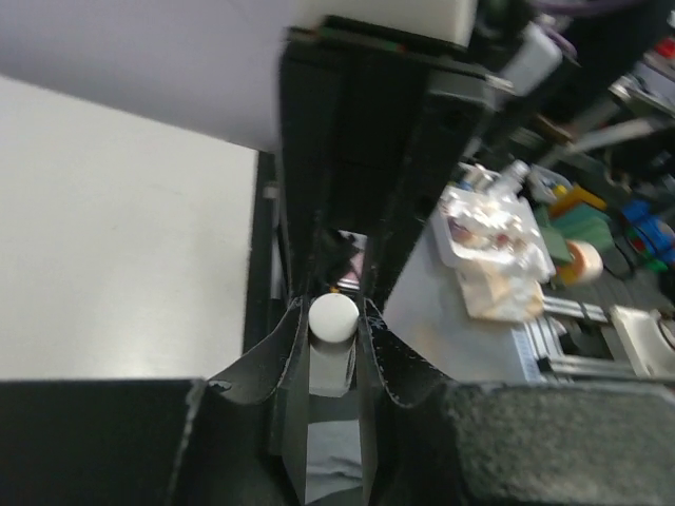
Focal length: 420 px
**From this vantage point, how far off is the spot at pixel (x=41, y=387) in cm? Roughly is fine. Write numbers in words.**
three centimetres

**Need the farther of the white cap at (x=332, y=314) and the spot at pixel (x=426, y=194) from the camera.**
the spot at pixel (x=426, y=194)

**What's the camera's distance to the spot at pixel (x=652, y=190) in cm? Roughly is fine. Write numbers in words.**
two hundred ninety-five centimetres

